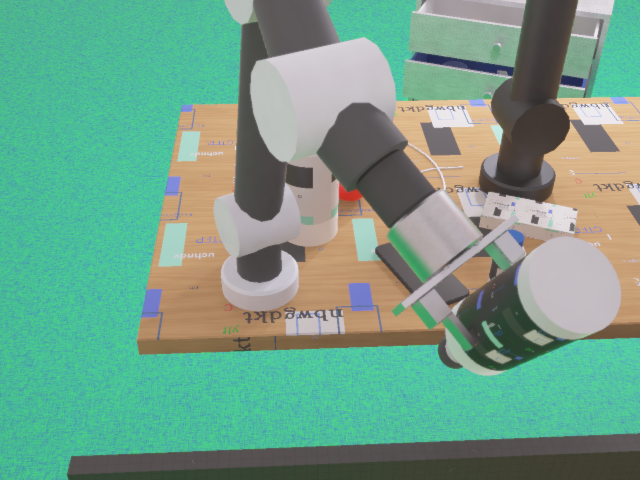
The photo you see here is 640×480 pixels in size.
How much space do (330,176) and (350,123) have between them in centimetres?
50.1

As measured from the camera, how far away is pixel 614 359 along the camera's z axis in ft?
6.941

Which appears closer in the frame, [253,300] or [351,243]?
[253,300]

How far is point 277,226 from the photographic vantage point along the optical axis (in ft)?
3.104

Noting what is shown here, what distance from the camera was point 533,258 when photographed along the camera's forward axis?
1.553 feet

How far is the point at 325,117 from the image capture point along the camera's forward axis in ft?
1.824

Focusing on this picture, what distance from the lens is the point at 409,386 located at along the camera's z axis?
2.029 m

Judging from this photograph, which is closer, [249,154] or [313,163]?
[249,154]

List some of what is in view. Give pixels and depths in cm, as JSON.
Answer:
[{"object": "bottle", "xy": [535, 307], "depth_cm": 46.5}]

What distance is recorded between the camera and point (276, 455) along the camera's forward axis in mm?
697

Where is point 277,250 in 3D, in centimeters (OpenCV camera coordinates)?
(-5.6, 1.4, 98.5)

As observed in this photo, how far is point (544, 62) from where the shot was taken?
1.084 metres

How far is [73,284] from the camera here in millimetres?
2348

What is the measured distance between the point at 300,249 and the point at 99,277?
1431mm

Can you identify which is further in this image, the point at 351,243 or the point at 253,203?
the point at 351,243

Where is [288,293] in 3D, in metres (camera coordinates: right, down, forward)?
(-0.042, 0.072, 1.007)

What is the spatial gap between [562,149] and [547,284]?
37.41 inches

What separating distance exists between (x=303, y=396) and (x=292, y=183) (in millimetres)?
1061
